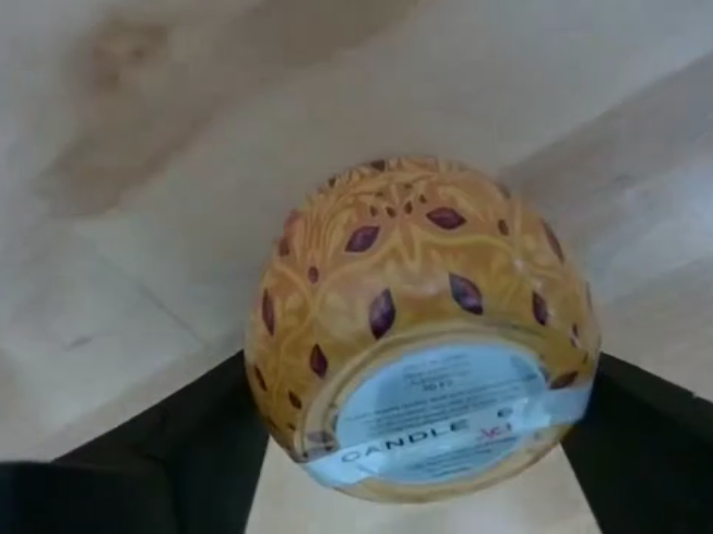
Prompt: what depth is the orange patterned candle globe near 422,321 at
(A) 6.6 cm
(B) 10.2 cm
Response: A

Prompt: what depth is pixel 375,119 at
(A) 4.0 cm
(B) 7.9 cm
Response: B

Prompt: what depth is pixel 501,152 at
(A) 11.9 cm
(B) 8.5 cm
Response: B

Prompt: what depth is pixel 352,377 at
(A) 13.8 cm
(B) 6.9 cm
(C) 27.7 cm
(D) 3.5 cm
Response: B

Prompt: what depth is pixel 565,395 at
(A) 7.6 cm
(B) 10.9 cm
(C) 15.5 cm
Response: A

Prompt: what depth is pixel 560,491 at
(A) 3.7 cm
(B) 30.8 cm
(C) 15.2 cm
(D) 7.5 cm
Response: C

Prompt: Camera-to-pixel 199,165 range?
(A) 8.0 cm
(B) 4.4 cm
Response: A

